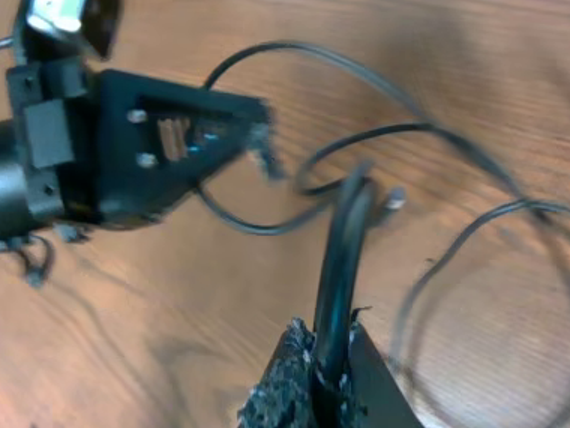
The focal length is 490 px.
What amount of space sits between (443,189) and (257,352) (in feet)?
0.701

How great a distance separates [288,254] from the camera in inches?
17.67

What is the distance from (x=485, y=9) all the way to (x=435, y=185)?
16.6 cm

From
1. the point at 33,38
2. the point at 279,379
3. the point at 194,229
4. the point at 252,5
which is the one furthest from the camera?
the point at 252,5

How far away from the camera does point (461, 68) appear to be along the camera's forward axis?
0.404 metres

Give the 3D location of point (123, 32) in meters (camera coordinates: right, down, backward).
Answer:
(-0.251, -0.284, -0.760)

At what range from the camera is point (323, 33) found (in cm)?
51.0

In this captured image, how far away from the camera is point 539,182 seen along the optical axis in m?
0.340

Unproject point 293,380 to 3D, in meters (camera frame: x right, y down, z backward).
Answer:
(0.001, 0.026, -0.077)

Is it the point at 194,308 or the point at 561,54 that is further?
the point at 194,308

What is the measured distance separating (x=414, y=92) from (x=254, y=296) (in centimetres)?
23.6

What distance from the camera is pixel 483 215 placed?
35.7 centimetres

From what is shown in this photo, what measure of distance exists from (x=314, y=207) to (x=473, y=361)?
0.183 meters

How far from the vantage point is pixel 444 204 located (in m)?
0.376

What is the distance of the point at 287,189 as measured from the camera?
474mm

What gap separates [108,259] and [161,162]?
1.376ft

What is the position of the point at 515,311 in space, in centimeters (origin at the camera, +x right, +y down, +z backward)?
(15.7, 6.6, -32.5)

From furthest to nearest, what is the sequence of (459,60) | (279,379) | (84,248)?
(84,248)
(459,60)
(279,379)

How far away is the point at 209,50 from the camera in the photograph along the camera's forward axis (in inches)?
24.37

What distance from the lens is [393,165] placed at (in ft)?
1.357

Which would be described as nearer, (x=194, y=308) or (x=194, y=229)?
(x=194, y=308)

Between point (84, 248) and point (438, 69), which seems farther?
point (84, 248)

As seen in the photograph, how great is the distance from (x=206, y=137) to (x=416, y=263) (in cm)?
21.5
